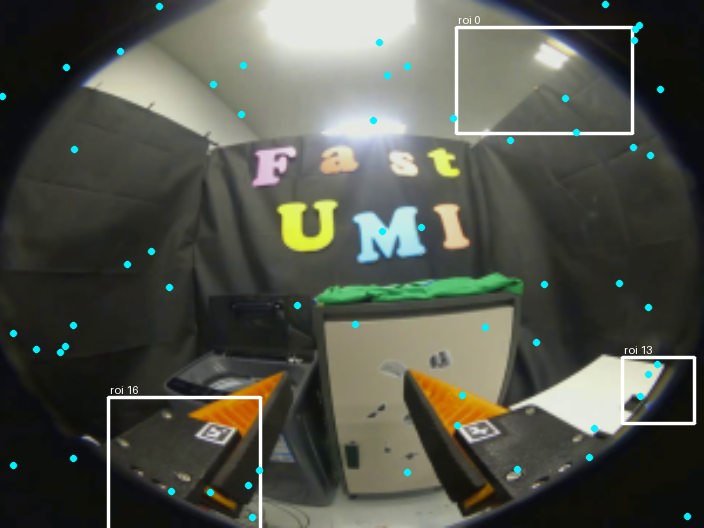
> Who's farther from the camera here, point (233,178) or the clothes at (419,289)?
Point (233,178).
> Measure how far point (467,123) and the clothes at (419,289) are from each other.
3260 mm.
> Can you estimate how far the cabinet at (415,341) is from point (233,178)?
1336 mm.
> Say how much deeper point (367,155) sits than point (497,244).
179 mm.
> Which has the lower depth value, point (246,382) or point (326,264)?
Point (246,382).
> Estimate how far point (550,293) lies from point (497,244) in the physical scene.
446 mm.
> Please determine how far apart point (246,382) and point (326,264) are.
759 mm.
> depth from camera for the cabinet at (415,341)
383 mm.
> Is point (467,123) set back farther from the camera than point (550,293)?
Yes.
